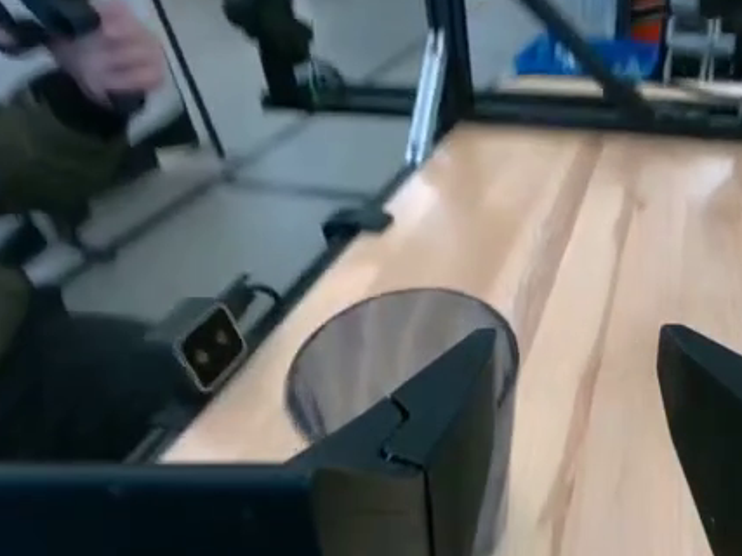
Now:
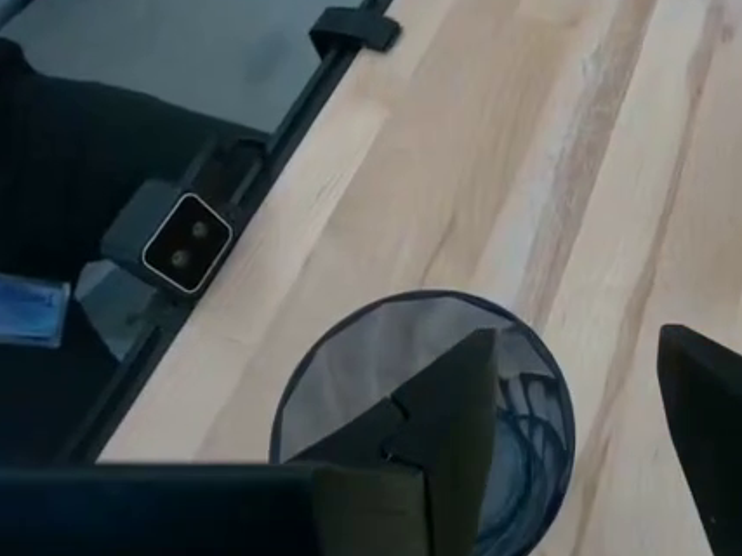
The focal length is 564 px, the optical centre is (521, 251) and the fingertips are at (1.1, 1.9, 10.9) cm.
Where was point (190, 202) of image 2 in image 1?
[219, 312]
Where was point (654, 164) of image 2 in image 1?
[593, 285]
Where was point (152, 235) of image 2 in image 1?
[187, 329]
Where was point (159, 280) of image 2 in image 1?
[184, 370]
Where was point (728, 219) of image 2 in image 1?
[657, 317]
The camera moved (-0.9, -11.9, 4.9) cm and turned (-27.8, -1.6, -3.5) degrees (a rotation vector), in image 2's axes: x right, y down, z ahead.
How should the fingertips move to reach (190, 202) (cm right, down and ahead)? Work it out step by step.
Same point in image 1: (219, 312)
Lens distortion: small
With the camera's turn undone = (219, 312) rotated by (27.8, 1.6, 3.5) degrees = (222, 9)
Shift in y = 9 − 202 = -193 px
Pixels from centre = 9 − 251 = -242 px
Depth = (focal length × move down − pixels from centre × move ahead) ÷ shift = (564 × (-11.9) − (-242) × 4.9) ÷ (-193) = (-6711.6 − (-1185.8)) ÷ (-193) = -5525.8 ÷ (-193) = 28.6 cm
Right of the camera ≈ -17.0 cm
Down from the camera ≈ -2.5 cm
Offset = (right, down, depth) − fingertips = (-17.0, -2.5, 28.6) − (1.1, 1.9, 10.9) = (-18.1, -4.4, 17.7) cm
Between the fingers? no
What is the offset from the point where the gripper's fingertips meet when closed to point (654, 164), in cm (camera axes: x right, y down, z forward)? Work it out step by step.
Same point in image 1: (593, 285)
Lens distortion: small
With the camera's turn undone = (593, 285) rotated by (27.8, 1.6, 3.5) degrees = (624, 1)
Shift in y = 1 − 164 = -163 px
Pixels from centre = 1 − 251 = -250 px
Depth = (focal length × move down − pixels from centre × move ahead) ÷ shift = (564 × (-11.9) − (-250) × 4.9) ÷ (-163) = (-6711.6 − (-1225)) ÷ (-163) = -5486.6 ÷ (-163) = 33.7 cm
Right of the camera = (x − centre x) × depth ÷ focal length = (654 − 521) × 33.7 ÷ 564 = 7.9 cm
Down from the camera = (y − centre y) × depth ÷ focal length = (164 − 251) × 33.7 ÷ 564 = -5.2 cm
Offset = (right, down, depth) − fingertips = (7.9, -5.2, 33.7) − (1.1, 1.9, 10.9) = (6.8, -7.1, 22.8) cm
Between the fingers? no
